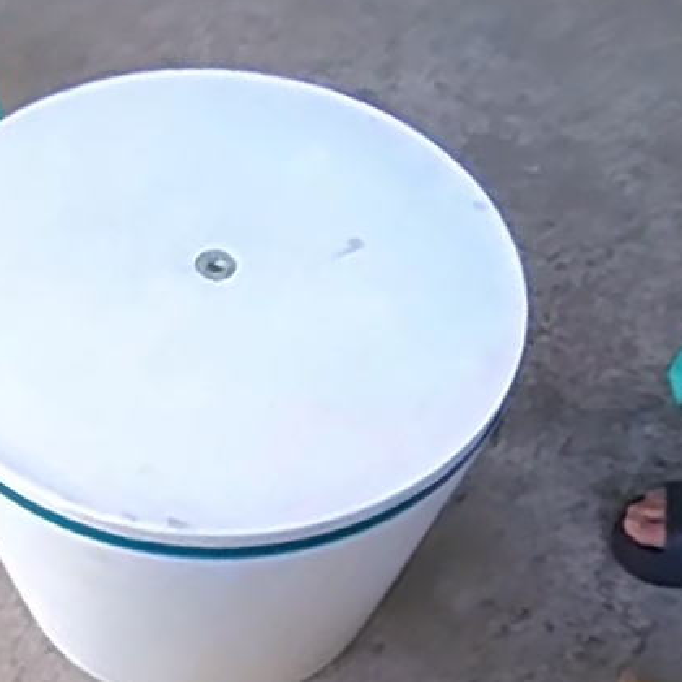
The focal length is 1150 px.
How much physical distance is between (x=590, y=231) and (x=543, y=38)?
1.569 ft

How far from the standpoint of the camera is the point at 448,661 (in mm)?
1163

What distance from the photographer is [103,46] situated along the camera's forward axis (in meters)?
1.77

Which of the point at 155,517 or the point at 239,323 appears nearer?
the point at 155,517

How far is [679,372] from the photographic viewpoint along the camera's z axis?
1.44m

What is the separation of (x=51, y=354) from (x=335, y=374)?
0.21m

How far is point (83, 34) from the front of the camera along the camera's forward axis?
5.839 ft

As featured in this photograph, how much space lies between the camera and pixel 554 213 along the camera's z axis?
1663 millimetres

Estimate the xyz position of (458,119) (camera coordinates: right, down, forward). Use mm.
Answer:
(173, -328, 1767)

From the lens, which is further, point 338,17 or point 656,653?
point 338,17

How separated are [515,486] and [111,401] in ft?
2.08

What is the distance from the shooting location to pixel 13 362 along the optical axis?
813 millimetres

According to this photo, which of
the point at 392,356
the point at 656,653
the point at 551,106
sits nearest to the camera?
the point at 392,356

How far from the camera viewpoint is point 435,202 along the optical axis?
1.01m

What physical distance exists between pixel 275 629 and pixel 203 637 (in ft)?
0.23

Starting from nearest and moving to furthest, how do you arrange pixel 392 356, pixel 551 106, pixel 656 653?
pixel 392 356, pixel 656 653, pixel 551 106

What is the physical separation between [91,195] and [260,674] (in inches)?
19.08

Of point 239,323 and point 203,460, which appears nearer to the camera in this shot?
point 203,460

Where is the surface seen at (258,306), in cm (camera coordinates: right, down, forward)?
(-6.5, -2.6, 89.8)

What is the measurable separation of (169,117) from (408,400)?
0.35 m

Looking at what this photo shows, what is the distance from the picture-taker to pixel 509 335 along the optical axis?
2.959 ft

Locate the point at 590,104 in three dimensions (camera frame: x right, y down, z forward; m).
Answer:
(0.388, -0.366, 1.869)

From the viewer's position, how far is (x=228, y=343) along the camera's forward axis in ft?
2.85
